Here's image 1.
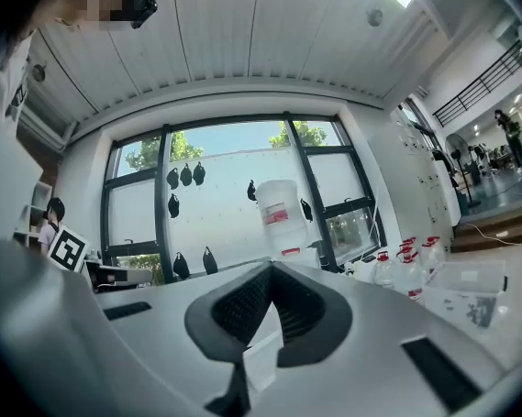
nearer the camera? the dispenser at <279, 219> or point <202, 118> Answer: The dispenser at <279, 219>.
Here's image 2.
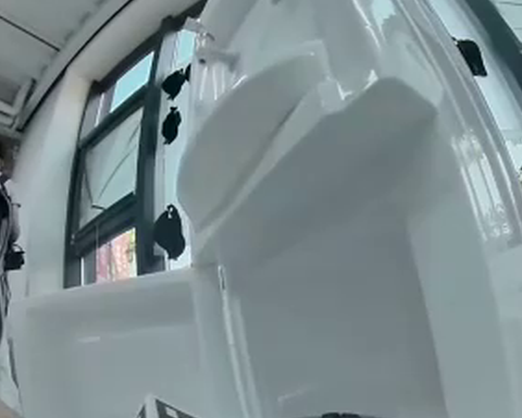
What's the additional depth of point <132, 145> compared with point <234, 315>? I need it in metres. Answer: 1.48 metres.
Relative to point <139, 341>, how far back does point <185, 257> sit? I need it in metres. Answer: 1.00 metres.
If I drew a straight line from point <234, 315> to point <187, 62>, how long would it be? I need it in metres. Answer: 1.97 metres.
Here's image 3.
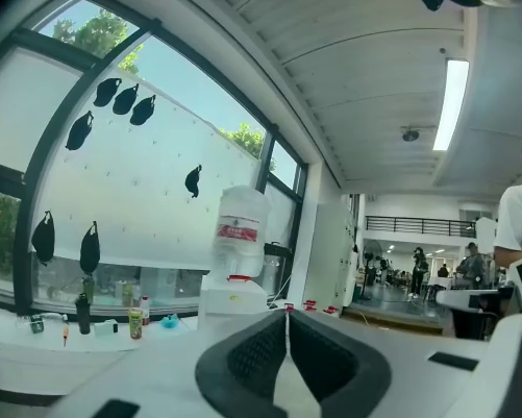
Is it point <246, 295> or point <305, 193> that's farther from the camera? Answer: Point <305, 193>.
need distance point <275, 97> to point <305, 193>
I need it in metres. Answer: 1.45 metres.
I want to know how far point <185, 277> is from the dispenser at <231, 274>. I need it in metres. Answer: 0.77 metres.
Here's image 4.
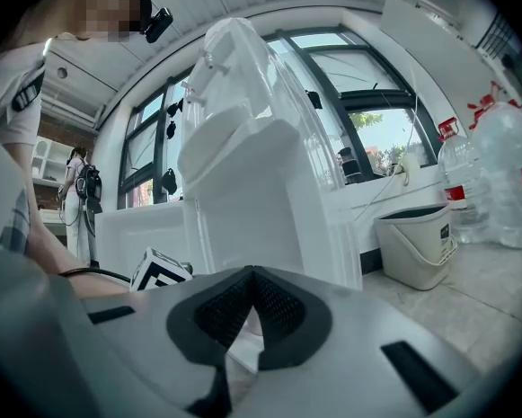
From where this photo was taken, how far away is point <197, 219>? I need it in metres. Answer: 0.31 metres.
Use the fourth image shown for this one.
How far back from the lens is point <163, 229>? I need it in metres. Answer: 0.31 metres.
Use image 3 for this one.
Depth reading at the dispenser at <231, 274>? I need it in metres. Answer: 0.70 metres.
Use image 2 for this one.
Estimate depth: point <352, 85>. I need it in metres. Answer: 0.13 metres.
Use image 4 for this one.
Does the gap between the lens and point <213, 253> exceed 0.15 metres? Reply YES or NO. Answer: YES.
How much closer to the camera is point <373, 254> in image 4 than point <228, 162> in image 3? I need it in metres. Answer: 1.08 metres.
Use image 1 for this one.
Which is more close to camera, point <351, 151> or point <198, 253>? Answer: Point <198, 253>.
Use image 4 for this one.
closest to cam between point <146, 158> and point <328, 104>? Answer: Point <328, 104>.
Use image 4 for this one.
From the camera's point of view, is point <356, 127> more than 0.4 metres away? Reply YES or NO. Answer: YES.
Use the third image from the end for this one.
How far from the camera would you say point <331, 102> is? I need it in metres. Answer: 0.14 metres.
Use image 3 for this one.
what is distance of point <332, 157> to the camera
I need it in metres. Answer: 2.57 metres.
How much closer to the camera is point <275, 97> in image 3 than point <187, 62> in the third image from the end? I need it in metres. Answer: 0.29 metres.
